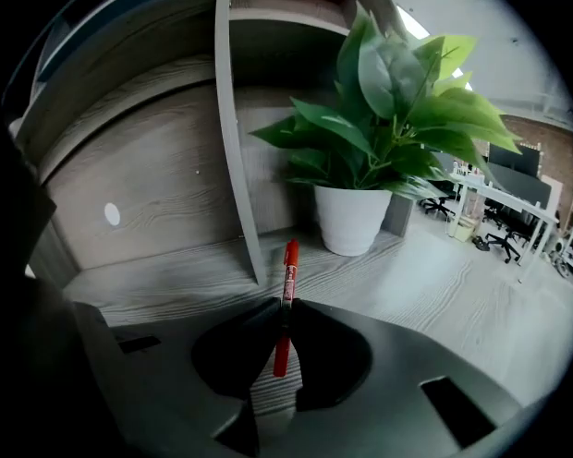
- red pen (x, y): (290, 267)
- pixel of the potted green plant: (361, 147)
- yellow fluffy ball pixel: not in view
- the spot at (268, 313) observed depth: 8.9 cm
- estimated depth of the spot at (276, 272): 17.9 cm
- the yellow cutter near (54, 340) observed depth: not in view
